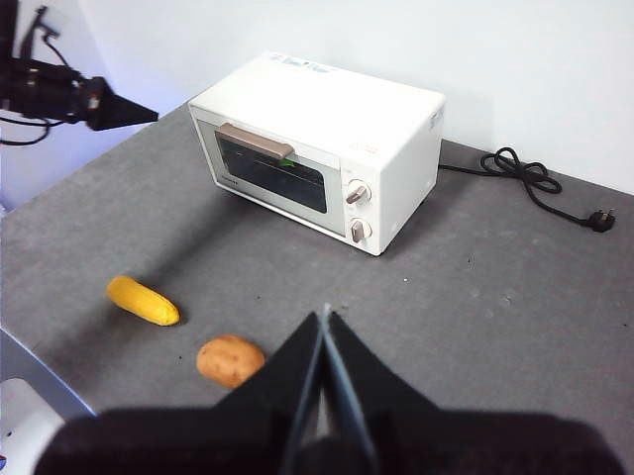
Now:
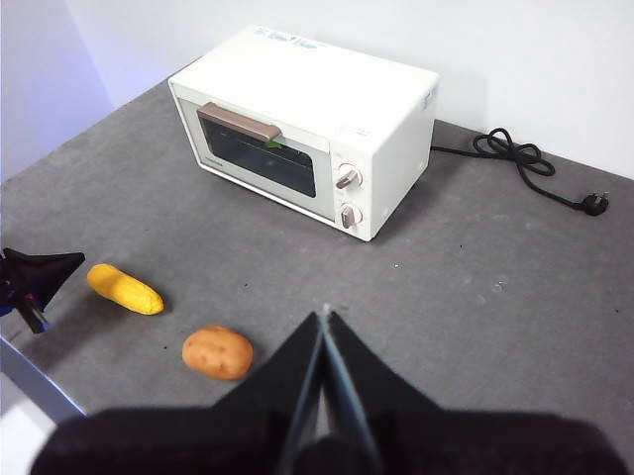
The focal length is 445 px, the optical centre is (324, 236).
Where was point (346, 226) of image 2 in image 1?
[355, 240]
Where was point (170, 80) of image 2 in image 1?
[190, 103]
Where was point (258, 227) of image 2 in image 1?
[270, 242]
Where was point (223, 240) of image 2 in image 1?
[237, 255]
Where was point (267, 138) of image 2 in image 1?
[281, 156]
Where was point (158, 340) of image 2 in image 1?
[173, 350]
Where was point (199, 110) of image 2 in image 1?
[217, 130]
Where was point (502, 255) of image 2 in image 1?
[510, 270]
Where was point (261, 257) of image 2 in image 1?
[273, 271]
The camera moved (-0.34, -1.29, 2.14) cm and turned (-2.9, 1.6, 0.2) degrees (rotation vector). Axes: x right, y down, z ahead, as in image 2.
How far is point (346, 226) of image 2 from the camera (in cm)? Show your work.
Same point in image 1: (355, 240)
Lens distortion: small
Corrected for the turn = (355, 240) rotated by (2.9, -1.6, -0.2) degrees = (343, 217)
Shift in y = 217 − 226 = -9 px, too small to triangulate
Depth ≈ 66.1 cm
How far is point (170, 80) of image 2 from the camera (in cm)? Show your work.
Same point in image 1: (190, 103)
Lens distortion: small
Corrected for the turn = (190, 103) rotated by (2.9, -1.6, -0.2) degrees = (173, 77)
Shift in x = 173 − 170 = 3 px, too small to triangulate
Depth ≈ 67.3 cm
